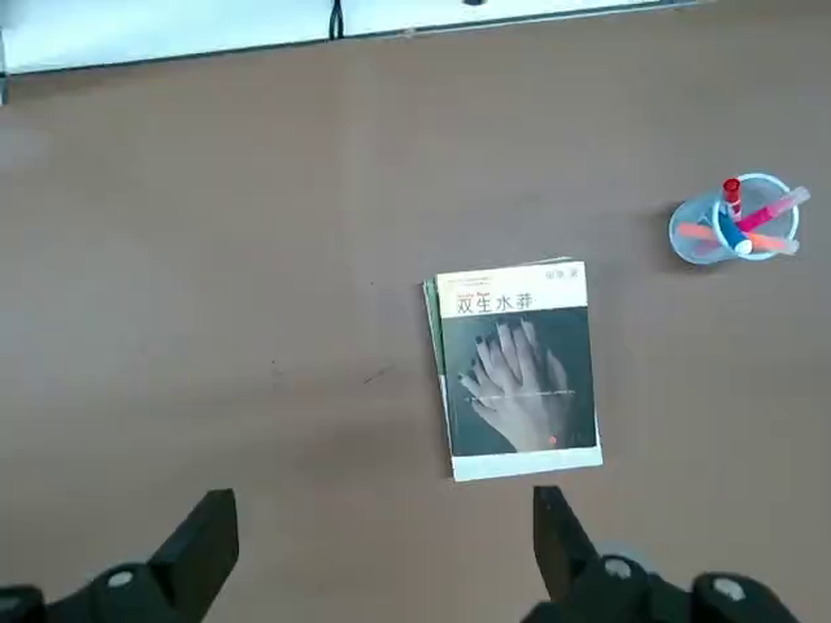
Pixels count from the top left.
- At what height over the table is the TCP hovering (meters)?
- roughly 0.468 meters
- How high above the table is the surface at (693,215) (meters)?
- roughly 0.033 meters
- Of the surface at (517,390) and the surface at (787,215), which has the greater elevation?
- the surface at (787,215)
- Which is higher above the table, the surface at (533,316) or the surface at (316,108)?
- the surface at (533,316)
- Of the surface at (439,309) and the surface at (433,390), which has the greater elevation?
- the surface at (439,309)
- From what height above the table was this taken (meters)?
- roughly 0.624 meters
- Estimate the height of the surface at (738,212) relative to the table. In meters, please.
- roughly 0.072 meters
